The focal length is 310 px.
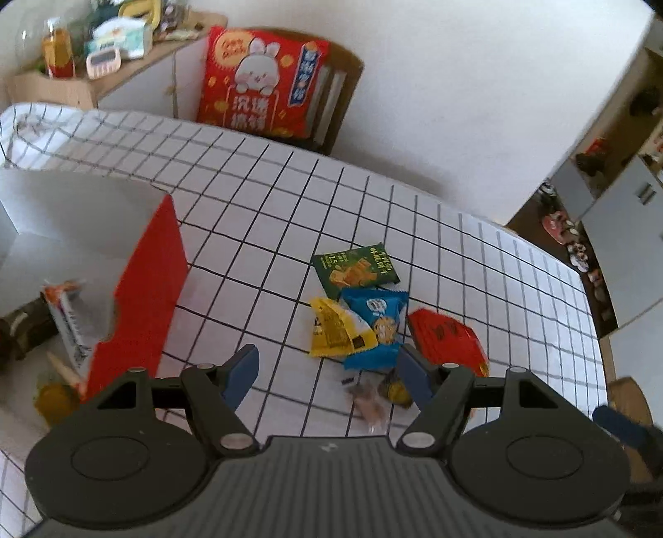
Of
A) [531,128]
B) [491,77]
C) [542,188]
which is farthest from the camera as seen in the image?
[542,188]

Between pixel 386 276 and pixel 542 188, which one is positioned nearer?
pixel 386 276

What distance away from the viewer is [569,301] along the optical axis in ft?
1.349

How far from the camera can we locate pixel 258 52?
2.222 feet

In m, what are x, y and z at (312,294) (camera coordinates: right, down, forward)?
(-0.016, 0.018, 0.307)

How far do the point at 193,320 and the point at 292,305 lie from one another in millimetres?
96

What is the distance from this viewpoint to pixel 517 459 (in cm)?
4.5

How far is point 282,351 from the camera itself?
270 mm

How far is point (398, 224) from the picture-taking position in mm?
390

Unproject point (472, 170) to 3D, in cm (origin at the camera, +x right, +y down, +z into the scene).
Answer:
(53.6, -39.5, 102.0)

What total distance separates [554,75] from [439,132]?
47.9cm

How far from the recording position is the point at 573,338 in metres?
0.370

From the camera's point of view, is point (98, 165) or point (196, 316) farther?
point (98, 165)

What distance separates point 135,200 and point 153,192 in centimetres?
2.4

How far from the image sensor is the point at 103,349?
0.139 m

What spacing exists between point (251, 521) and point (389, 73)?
1.029 metres

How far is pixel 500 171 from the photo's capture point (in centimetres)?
98.8

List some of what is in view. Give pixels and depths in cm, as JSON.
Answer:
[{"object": "flat green foil pouch", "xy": [355, 270], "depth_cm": 32.0}, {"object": "glossy blue pillow pack", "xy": [375, 327], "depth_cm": 26.4}, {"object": "crinkled yellow triangular packet", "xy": [337, 331], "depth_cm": 26.0}]
